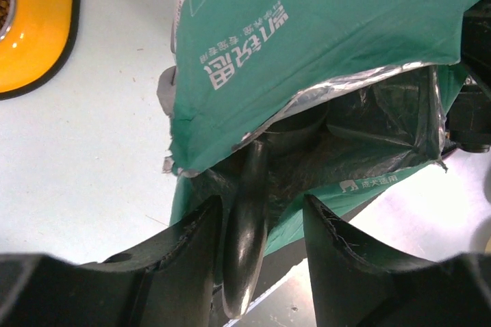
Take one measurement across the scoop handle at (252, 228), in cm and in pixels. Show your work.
Real size ≈ 2.0 cm
Opposite edges: (226, 227), (267, 230)
Size in pixels = √((267 - 226)² + (230 - 227)²) = 41 px
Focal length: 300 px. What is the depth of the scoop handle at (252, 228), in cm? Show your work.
Depth = focal length · real size / size in pixels = 300 · 2.0 / 41 = 14.6 cm
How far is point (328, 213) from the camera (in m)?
0.112
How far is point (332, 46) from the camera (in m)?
0.090
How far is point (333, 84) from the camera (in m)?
0.087
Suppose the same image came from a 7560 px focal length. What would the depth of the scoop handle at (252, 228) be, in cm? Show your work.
Depth = focal length · real size / size in pixels = 7560 · 2.0 / 41 = 368.8 cm
